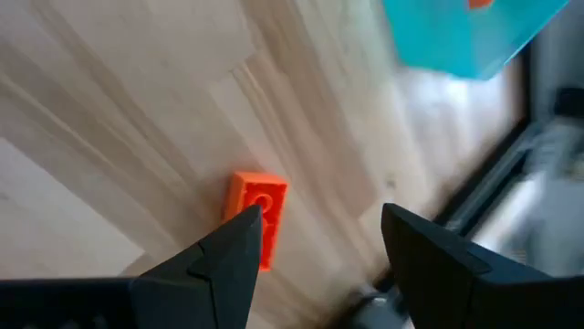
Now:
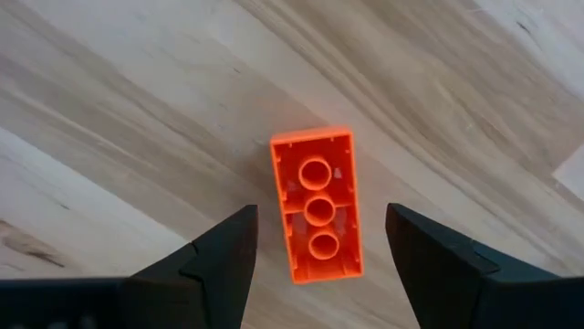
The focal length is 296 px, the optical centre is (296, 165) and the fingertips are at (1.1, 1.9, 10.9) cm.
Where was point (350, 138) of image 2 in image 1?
[286, 186]
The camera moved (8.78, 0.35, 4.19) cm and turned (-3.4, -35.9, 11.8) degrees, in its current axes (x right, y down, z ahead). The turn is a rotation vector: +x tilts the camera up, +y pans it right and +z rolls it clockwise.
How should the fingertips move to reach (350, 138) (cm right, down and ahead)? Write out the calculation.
In image 1: (286, 186)
Lens distortion: small
Without the rotation = (286, 186) rotated by (3.4, 35.9, -11.8) degrees = (498, 150)
Disparity in x = 498 − 350 = 148 px
Pixels from centre = 498 − 296 = 202 px
Depth = (focal length × move right − pixels from centre × move ahead) / disparity = (296 × 8.78 − 202 × 4.19) / 148 = (2598.88 − 846.38) / 148 = 1752.5 / 148 = 11.8 cm
Right of the camera = (x − centre x) × depth / focal length = (350 − 296) × 11.8 / 296 = 2.2 cm
Down from the camera = (y − centre y) × depth / focal length = (138 − 165) × 11.8 / 296 = -1.1 cm
From the fingertips = (right, down, depth) − fingertips = (2.2, -1.1, 11.8) − (1.1, 1.9, 10.9) = (1.1, -3.0, 0.9) cm
Would the fingertips close on that exact spot? no
